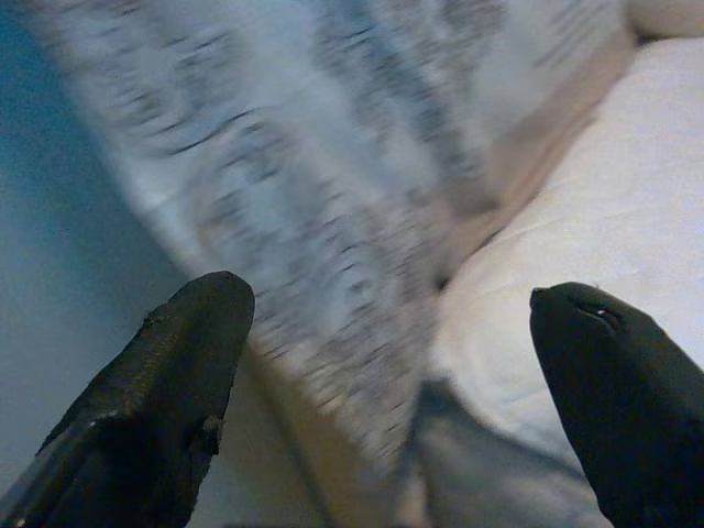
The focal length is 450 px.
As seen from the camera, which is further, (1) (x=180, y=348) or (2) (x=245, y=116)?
(2) (x=245, y=116)

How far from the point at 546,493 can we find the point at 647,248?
263mm

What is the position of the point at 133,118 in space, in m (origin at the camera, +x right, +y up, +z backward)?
(-0.109, 0.071, -0.220)

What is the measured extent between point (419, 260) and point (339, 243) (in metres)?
0.11

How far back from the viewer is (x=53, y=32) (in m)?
0.20

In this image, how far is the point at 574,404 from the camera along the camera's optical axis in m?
0.08

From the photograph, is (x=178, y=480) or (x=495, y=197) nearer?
(x=178, y=480)

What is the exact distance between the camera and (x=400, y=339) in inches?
13.69

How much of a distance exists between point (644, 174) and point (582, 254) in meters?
0.20

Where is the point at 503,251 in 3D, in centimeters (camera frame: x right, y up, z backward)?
(16.3, 1.3, -49.5)

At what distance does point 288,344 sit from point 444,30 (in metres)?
0.36

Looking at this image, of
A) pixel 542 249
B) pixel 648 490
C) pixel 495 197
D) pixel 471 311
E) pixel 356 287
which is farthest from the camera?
pixel 495 197

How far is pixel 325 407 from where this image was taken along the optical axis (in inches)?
11.27

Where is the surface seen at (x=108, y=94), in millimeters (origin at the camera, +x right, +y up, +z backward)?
(-117, 80, -211)

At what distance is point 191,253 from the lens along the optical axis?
233 millimetres

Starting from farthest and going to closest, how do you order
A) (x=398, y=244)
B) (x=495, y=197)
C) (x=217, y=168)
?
(x=495, y=197) > (x=398, y=244) > (x=217, y=168)

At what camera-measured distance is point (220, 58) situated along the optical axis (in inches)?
9.91

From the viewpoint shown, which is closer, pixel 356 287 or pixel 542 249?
pixel 356 287

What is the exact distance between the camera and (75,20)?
7.91 inches

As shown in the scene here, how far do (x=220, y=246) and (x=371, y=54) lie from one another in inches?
8.21

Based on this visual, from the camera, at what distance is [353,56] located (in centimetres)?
33.8

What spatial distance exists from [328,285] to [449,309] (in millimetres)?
191

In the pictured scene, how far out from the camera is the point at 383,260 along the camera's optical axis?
33.4cm
